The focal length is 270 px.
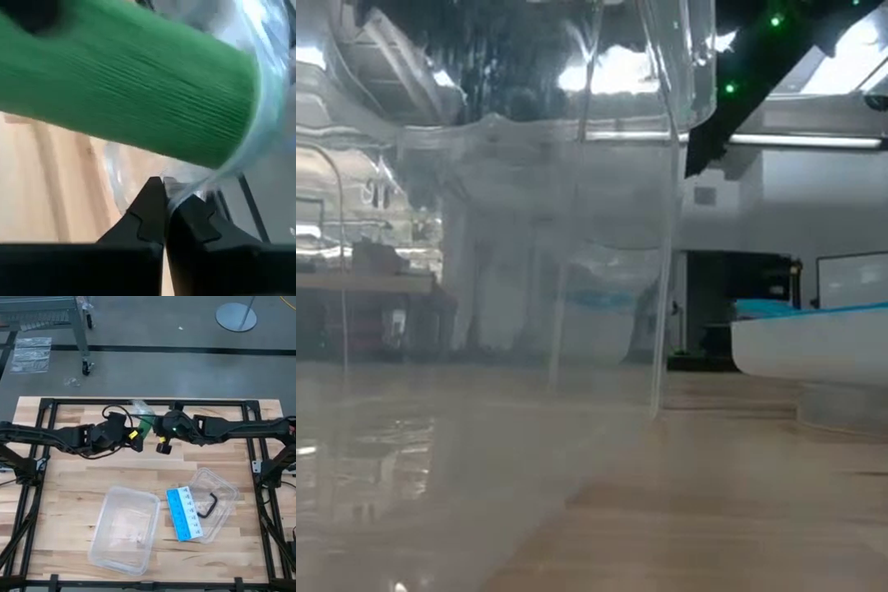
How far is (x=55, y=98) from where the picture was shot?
0.222 ft

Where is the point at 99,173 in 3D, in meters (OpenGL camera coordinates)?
(-0.056, -0.029, -0.300)

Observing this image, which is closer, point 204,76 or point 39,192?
point 204,76

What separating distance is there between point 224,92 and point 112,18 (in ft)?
0.114

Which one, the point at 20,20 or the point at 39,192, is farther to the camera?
the point at 39,192

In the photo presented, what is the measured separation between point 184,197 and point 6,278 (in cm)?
5.8

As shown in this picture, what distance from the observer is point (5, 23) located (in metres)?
0.062

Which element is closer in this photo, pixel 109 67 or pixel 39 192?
pixel 109 67

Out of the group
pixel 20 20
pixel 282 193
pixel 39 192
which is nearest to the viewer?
pixel 20 20

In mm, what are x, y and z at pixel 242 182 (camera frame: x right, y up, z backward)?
(568, -211, -1643)

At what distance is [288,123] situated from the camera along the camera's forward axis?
2194 millimetres

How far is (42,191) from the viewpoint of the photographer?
0.857 ft

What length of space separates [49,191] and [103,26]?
230mm

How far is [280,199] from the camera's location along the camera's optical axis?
5.776 feet

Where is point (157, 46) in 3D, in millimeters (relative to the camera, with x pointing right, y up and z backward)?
(2, 26, -68)

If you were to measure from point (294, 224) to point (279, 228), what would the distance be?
6.20 inches

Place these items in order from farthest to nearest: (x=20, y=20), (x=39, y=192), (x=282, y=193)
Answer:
1. (x=282, y=193)
2. (x=39, y=192)
3. (x=20, y=20)

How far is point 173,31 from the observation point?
0.071 m

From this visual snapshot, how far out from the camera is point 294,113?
2.313 metres

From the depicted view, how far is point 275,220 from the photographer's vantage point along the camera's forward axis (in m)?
1.659

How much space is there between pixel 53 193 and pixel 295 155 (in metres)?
2.167

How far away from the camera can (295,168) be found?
6.533 ft
